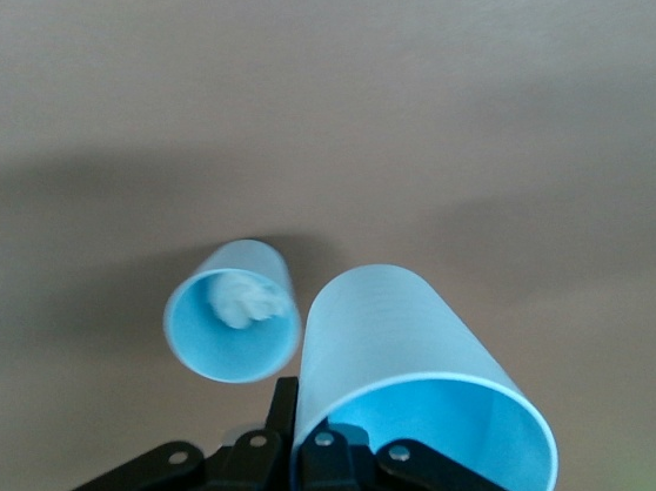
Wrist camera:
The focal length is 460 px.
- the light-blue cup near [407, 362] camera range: 12.0 cm
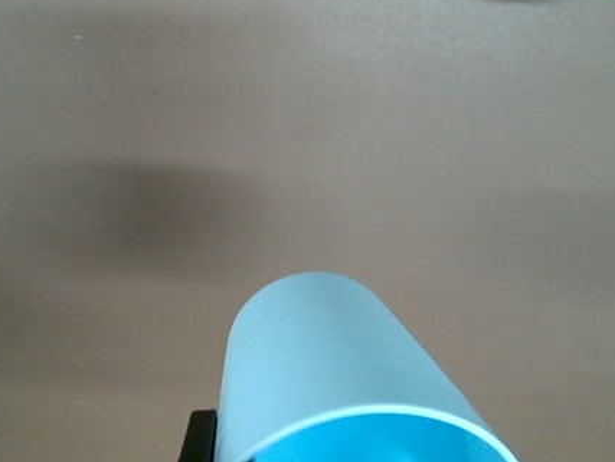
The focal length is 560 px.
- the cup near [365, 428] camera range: 19.4 cm
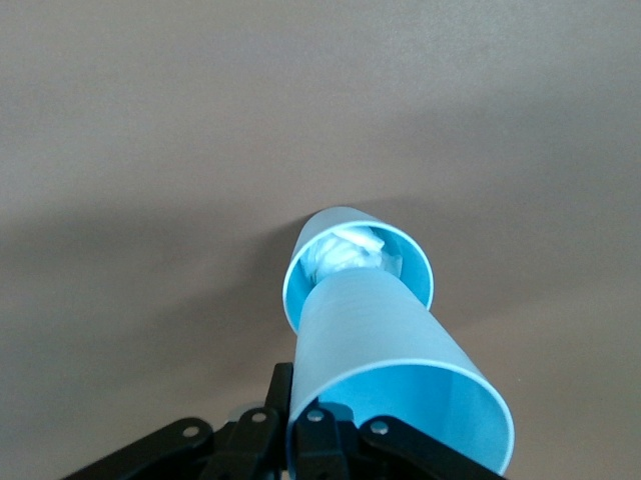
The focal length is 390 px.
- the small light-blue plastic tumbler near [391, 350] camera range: 11.9 cm
